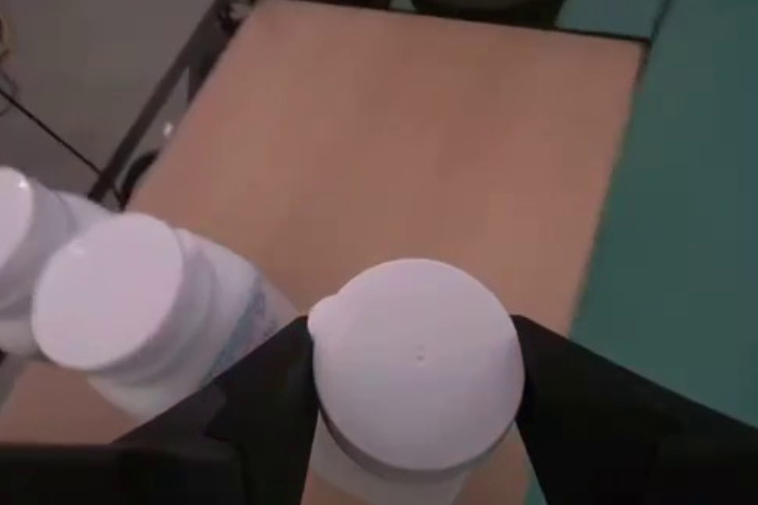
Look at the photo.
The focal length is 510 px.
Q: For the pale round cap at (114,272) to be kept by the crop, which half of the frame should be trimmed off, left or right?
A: Right
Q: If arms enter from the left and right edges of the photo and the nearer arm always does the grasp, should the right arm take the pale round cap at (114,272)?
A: No
